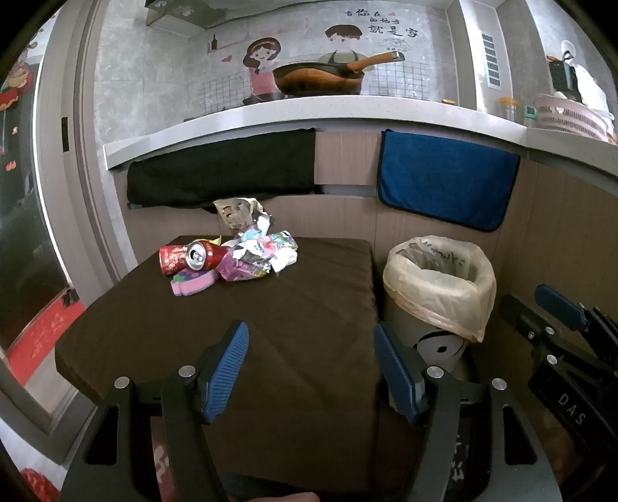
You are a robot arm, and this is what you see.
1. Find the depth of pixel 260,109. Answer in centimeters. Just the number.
45.2
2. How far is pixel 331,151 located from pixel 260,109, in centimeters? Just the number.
19.3
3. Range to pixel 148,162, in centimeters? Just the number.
58.0
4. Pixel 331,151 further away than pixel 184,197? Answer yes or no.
No.
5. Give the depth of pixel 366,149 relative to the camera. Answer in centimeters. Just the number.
47.9
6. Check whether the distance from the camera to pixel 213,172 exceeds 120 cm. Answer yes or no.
No.
